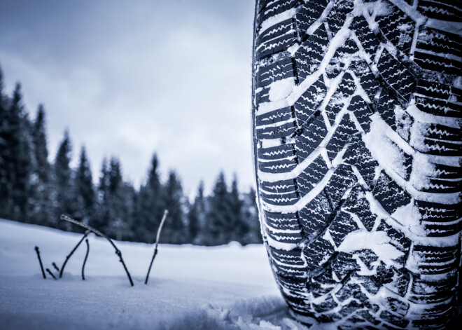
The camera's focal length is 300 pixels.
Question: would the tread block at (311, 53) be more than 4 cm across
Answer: no

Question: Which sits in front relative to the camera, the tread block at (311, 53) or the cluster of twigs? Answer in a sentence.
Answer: The tread block is closer to the camera.

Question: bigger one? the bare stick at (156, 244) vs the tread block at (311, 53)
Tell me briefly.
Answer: Going with the bare stick.

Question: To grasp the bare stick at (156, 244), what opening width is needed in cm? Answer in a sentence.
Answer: I'd put it at 0.5 cm.

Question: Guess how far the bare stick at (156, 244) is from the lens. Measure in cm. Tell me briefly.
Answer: Close to 52.6 cm.

